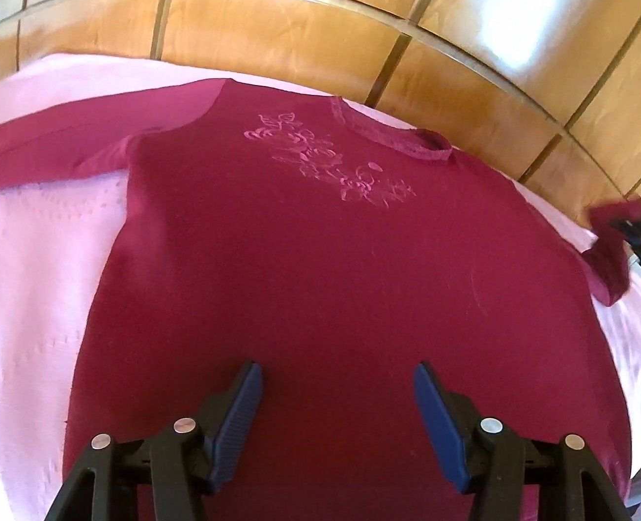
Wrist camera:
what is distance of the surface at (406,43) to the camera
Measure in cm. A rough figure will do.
About 37 cm.

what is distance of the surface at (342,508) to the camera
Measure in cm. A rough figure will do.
About 9 cm.

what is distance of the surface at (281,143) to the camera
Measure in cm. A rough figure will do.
About 22 cm.

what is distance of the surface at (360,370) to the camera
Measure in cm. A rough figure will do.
About 13 cm.

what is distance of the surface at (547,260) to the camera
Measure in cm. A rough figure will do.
About 25 cm.

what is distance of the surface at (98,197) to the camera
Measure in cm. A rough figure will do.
About 16 cm.

